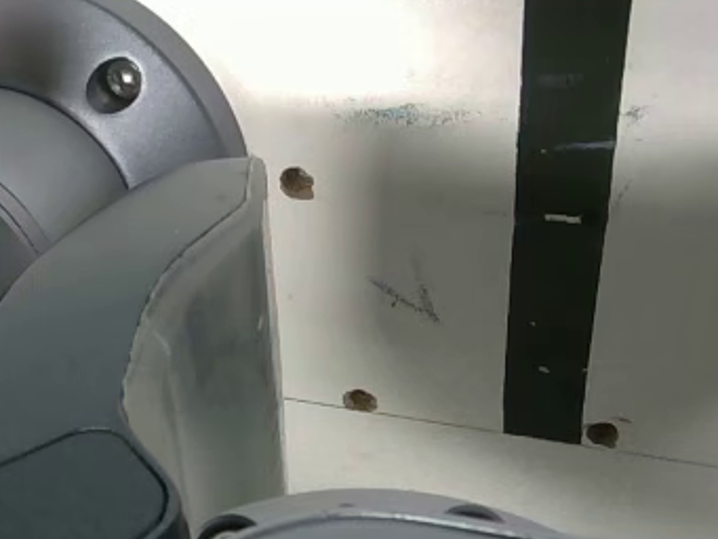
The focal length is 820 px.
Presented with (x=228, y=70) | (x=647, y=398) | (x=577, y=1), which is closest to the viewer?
(x=577, y=1)

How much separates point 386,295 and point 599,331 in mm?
52

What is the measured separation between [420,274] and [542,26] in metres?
0.07

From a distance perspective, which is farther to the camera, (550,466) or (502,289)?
(550,466)

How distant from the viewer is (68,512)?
0.219 feet

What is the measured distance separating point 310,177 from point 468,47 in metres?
0.05

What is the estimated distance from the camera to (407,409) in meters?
0.24

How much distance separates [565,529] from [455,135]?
0.419ft

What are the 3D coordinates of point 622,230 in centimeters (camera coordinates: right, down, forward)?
(5.8, -0.9, 19.2)

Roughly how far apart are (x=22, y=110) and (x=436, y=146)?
0.310ft

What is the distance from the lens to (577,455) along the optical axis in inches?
9.14

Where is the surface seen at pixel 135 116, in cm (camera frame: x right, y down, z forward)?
(-5.1, -3.5, 18.4)

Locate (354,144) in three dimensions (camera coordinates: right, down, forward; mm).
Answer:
(-1, -30, 195)

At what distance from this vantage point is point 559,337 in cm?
21.2

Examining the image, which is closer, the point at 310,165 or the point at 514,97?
the point at 514,97

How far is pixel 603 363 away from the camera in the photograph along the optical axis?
0.700 ft

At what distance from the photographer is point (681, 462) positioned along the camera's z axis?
0.737ft

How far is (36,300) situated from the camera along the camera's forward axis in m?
0.09

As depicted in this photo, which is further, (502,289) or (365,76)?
(502,289)

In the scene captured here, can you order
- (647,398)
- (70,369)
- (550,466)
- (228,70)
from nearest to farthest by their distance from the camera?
(70,369) < (228,70) < (647,398) < (550,466)

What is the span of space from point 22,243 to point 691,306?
14.9cm

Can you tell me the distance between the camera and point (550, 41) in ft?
0.56

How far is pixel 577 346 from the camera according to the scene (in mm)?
212
